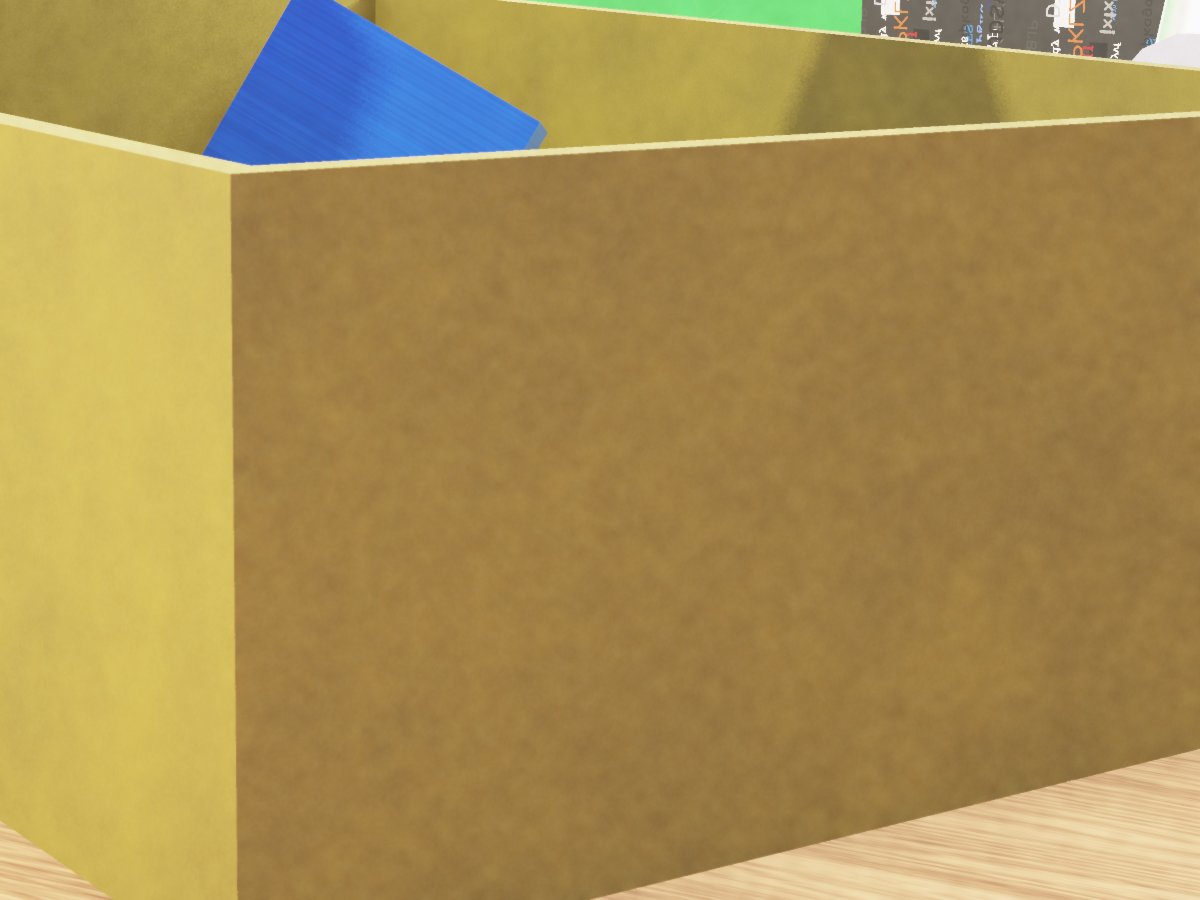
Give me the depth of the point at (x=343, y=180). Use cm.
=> 56.1
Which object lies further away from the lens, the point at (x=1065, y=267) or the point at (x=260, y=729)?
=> point at (x=1065, y=267)
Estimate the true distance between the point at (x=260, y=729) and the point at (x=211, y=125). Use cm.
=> 66.5
